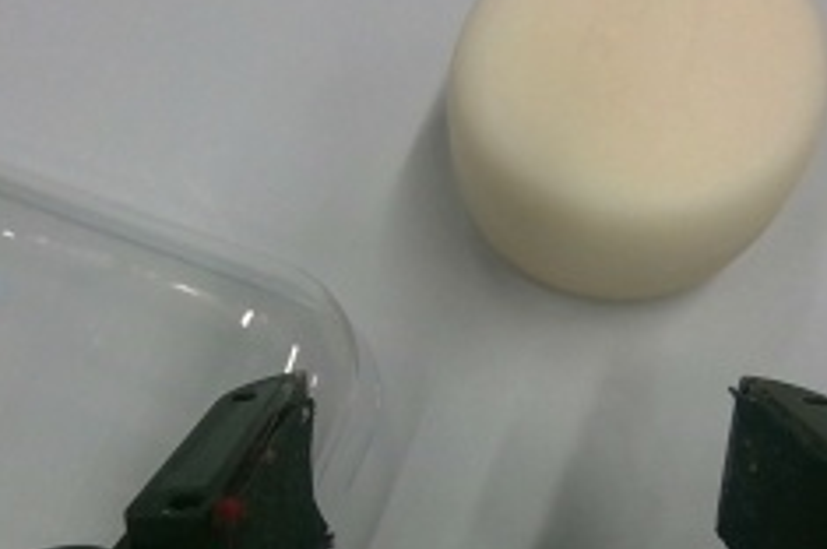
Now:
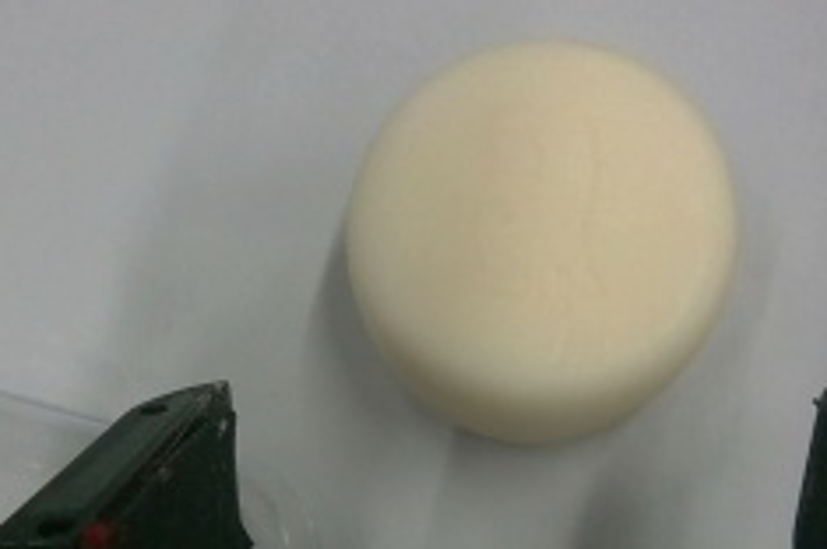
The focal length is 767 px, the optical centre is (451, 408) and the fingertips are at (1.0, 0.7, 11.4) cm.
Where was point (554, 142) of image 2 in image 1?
out of view
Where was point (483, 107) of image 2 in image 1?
out of view
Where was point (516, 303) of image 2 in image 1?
[611, 125]
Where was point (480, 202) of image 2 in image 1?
[586, 36]
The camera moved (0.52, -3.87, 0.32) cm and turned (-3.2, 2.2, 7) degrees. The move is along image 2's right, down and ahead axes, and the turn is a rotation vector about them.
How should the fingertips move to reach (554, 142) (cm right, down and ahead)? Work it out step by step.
Same point in image 1: out of view, so can't triangulate
Depth ≈ 12.2 cm
Right of the camera = (x - centre x) · depth / focal length = (554 - 451) · 12.2 / 767 = 1.6 cm
Down from the camera = (y - centre y) · depth / focal length = (142 - 408) · 12.2 / 767 = -4.2 cm
Offset = (right, down, depth) - fingertips = (1.6, -4.2, 12.2) - (1.0, 0.7, 11.4) = (0.6, -4.9, 0.8) cm
Would the fingertips close on that exact spot? no
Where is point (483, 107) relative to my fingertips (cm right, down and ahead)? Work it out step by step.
Same point in image 1: out of view, so can't triangulate
Depth ≈ 12.5 cm
Right of the camera = (x - centre x) · depth / focal length = (483 - 451) · 12.5 / 767 = 0.5 cm
Down from the camera = (y - centre y) · depth / focal length = (107 - 408) · 12.5 / 767 = -4.9 cm
Offset = (right, down, depth) - fingertips = (0.5, -4.9, 12.5) - (1.0, 0.7, 11.4) = (-0.5, -5.6, 1.1) cm
Would the fingertips close on that exact spot? no
